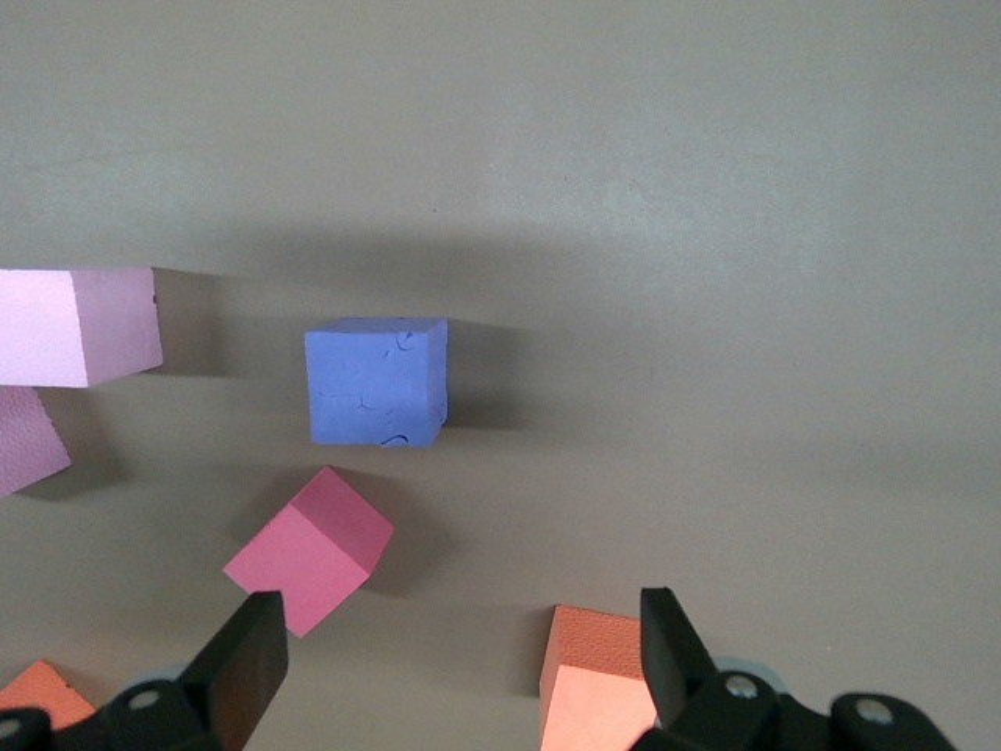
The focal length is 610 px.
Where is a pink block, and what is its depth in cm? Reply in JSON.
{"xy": [321, 546], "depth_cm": 32.5}
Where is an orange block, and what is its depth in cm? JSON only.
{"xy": [591, 689], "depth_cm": 33.5}
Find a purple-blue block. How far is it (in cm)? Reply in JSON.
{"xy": [373, 368], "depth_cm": 30.2}
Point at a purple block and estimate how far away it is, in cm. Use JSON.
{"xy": [33, 452], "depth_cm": 36.2}
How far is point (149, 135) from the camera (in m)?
0.339
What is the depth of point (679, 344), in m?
0.349
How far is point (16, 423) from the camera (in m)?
0.357
